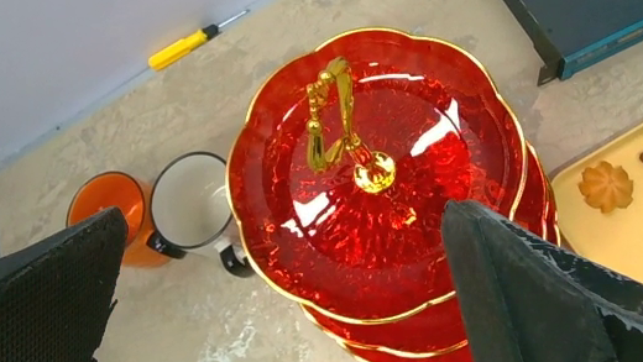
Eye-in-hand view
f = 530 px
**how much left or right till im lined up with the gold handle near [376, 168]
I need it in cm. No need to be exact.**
Roughly 4 cm right.

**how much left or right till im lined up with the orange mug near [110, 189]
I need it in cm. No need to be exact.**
Roughly 20 cm left.

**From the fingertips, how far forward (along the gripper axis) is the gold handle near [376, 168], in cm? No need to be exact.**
10 cm along the approach axis.

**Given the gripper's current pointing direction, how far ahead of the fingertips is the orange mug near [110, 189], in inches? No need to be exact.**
9 in more.

